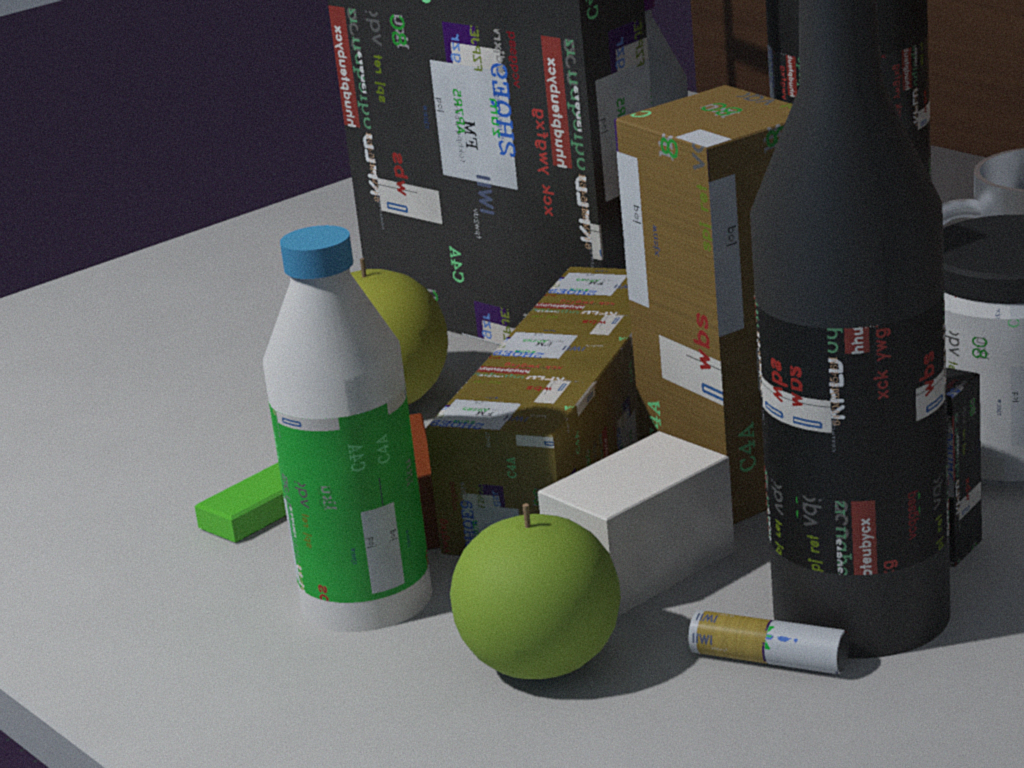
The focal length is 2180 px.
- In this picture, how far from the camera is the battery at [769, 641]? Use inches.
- about 35.6 in
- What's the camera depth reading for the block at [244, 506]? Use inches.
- about 42.0 in
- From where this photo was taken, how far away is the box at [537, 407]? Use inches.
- about 39.8 in
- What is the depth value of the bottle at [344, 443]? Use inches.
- about 36.9 in
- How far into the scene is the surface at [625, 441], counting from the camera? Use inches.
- about 42.6 in
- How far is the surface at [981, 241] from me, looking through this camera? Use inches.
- about 40.7 in
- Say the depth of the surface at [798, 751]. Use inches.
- about 33.7 in
